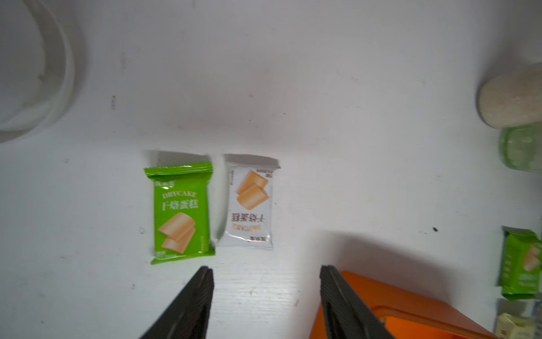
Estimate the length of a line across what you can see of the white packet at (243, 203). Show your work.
True span ≈ 4.0 cm
Edge pixels: (228, 202), (271, 205)
Span in pixels = √((271 - 228)² + (205 - 202)²) = 43 px
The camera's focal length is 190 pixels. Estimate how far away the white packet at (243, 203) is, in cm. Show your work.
Distance = focal length · true span / span in pixels = 190 · 4.0 / 43 = 17.7 cm
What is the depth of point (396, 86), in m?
0.220
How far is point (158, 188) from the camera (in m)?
0.162
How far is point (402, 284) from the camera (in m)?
0.224
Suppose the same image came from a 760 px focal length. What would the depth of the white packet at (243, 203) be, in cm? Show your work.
Distance = focal length · true span / span in pixels = 760 · 4.0 / 43 = 70.7 cm
